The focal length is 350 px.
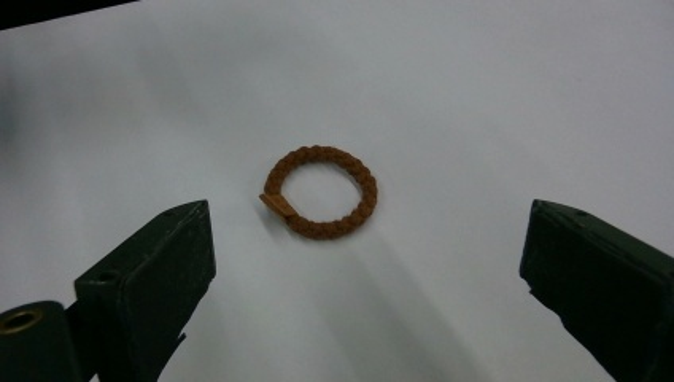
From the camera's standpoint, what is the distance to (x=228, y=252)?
0.506 feet

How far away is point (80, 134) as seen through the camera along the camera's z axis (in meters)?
0.19

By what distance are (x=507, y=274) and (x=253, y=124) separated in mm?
151

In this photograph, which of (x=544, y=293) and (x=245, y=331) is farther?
(x=245, y=331)

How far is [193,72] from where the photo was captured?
8.74 inches

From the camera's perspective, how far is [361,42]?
0.24 meters

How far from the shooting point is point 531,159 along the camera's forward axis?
18.7 centimetres

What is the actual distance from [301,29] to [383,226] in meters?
0.17

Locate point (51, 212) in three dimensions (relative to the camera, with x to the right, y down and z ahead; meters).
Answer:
(-0.136, 0.010, 0.163)

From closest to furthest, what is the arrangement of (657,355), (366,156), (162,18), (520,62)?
(657,355)
(366,156)
(520,62)
(162,18)

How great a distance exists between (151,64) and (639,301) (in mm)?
261

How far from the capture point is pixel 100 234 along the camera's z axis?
0.16 metres

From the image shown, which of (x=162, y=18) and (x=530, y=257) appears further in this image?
(x=162, y=18)

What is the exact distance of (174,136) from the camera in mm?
192

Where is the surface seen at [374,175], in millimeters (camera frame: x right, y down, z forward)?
(20, -8, 179)

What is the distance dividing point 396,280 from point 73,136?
0.19m

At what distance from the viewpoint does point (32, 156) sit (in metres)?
0.18

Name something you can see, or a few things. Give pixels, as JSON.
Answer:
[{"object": "ring", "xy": [320, 191]}]
